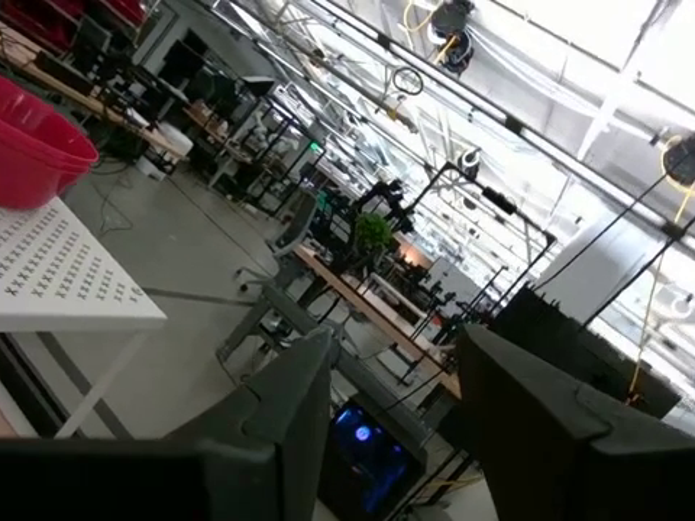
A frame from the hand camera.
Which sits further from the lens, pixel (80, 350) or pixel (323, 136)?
Pixel (323, 136).

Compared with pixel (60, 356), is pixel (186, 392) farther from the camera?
Yes.

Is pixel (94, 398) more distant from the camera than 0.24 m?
Yes.

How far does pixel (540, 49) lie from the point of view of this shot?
3.63 m.

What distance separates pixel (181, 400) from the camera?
2.16 m.

